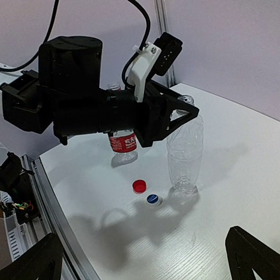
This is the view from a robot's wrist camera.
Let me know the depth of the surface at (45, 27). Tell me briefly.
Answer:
Estimated at 0.527 m.
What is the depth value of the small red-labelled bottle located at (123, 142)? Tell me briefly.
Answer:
Roughly 0.514 m.
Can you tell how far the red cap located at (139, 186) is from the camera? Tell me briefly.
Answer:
Approximately 0.473 m.
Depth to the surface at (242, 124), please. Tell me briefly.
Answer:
That's 0.575 m.
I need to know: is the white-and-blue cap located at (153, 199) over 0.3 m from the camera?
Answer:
Yes
